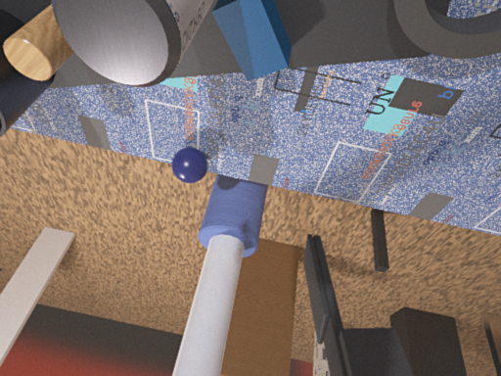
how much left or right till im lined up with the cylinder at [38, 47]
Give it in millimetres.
My estimate is 106mm left.

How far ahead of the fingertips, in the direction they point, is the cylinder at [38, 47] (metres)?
Close to 0.161m.

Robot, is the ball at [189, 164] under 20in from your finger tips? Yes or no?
yes

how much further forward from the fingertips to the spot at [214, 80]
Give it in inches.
8.7in forward.

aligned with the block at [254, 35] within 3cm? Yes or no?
no

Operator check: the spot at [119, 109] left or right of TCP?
For the spot at [119, 109], it's left.

